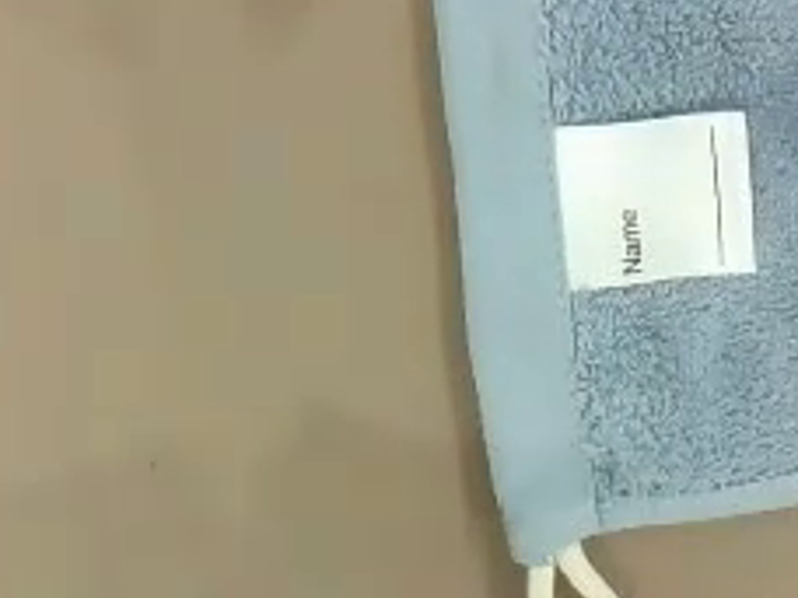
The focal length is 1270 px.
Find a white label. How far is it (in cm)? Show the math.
Pixel: (652, 190)
Edge pixels: (648, 119), (664, 279)
Span in the image = √((664 − 648)² + (279 − 119)²) = 161 px
Physical span ≈ 3.0 cm
Depth = focal length × physical span / span in the image = 1270 × 3.0 / 161 = 23.7 cm
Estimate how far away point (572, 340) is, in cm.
23.4
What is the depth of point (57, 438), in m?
0.24
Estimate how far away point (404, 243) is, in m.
0.23
